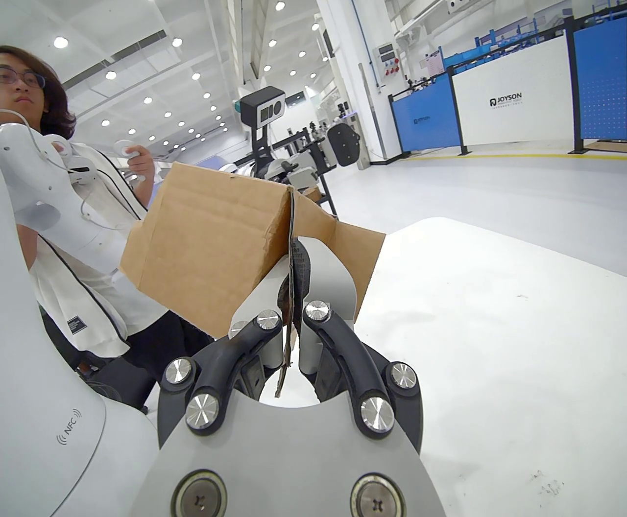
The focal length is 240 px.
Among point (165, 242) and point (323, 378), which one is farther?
point (165, 242)

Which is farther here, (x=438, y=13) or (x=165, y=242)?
(x=438, y=13)

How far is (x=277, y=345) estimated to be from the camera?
86 mm

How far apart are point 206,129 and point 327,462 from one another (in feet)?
21.304

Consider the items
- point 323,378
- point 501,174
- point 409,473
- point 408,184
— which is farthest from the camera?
point 408,184

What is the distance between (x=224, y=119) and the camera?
5372 mm

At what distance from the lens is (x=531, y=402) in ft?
0.802

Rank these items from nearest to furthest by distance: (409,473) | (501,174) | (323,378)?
(409,473) → (323,378) → (501,174)

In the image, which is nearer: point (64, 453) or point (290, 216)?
point (290, 216)

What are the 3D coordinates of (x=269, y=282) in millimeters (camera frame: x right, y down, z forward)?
(-14, 12, 108)

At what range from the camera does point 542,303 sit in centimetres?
33.2

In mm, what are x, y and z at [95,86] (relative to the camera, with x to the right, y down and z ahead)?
(-3605, -3087, 3981)

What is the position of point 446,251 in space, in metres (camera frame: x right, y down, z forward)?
(0.343, -0.015, 0.533)

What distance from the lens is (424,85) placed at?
125.37 inches

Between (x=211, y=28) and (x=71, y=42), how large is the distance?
2173mm

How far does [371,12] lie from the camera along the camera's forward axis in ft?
10.076

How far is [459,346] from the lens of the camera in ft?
1.109

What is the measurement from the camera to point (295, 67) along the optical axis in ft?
16.326

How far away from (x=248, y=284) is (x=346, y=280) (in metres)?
0.052

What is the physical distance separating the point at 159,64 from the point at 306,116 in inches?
115.21

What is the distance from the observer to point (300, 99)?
5.008 meters

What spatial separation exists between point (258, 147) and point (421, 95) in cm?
402.5

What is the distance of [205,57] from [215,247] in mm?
6313
